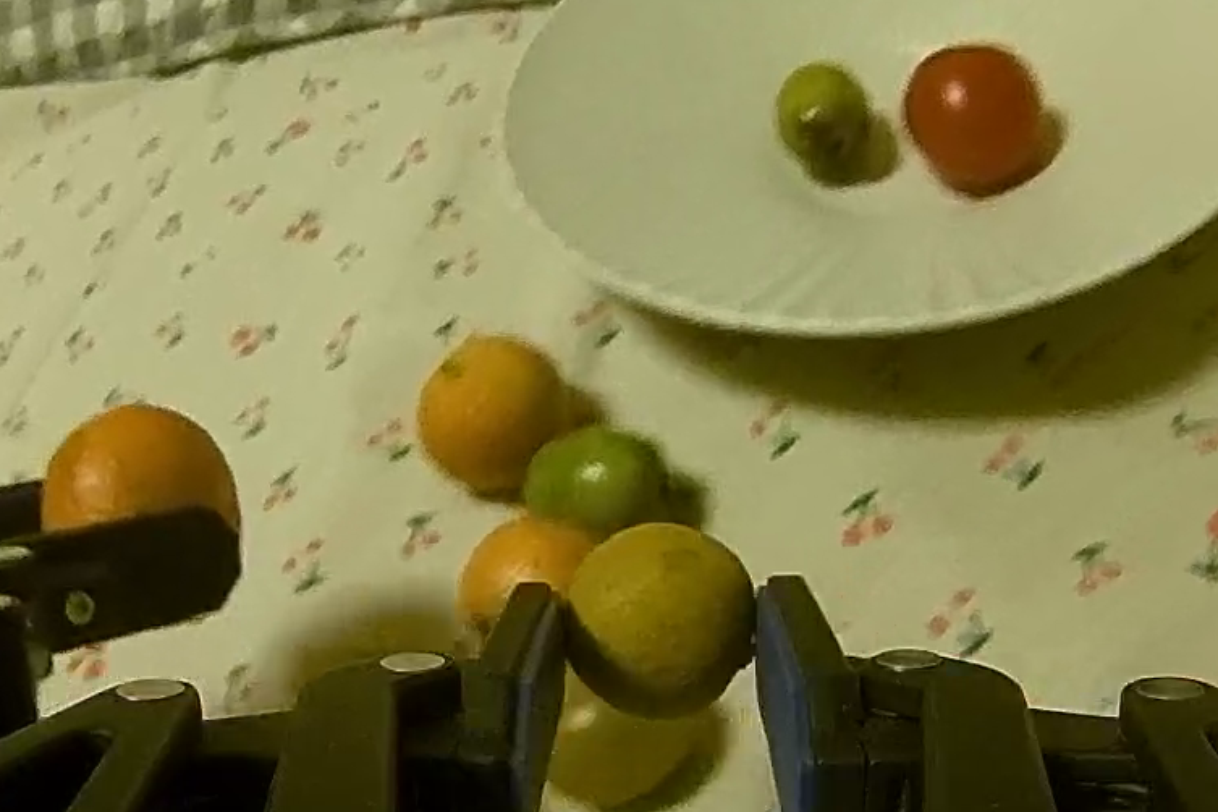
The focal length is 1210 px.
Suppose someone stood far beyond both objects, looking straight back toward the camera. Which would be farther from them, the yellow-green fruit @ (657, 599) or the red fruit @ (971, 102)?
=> the yellow-green fruit
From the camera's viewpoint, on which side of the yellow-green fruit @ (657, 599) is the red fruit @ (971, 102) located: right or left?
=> right
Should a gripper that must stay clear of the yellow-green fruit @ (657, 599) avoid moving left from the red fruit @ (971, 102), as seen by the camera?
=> yes
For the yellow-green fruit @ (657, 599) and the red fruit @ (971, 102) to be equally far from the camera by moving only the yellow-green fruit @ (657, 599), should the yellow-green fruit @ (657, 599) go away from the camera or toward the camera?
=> away from the camera
